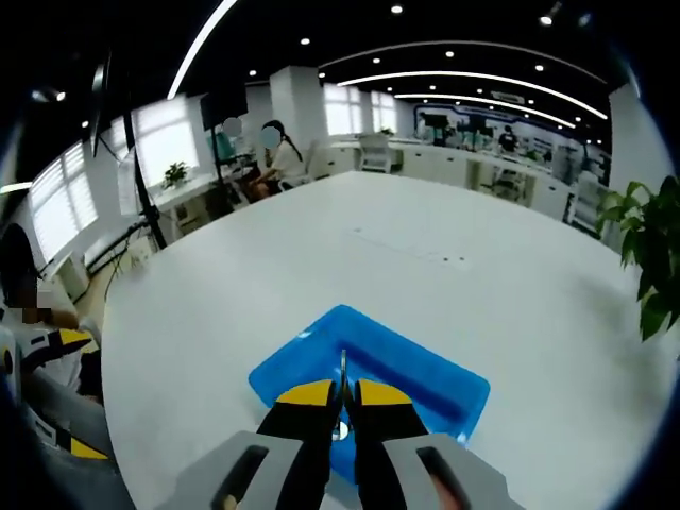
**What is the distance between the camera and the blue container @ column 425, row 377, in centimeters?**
about 17.7 centimeters

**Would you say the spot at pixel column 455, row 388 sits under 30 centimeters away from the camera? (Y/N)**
Y

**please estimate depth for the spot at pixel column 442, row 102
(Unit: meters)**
about 4.296 meters

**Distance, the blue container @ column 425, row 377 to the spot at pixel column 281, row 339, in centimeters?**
about 17.0 centimeters

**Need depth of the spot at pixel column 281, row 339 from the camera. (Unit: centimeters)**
about 25.8 centimeters

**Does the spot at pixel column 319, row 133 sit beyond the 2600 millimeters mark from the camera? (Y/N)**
Y

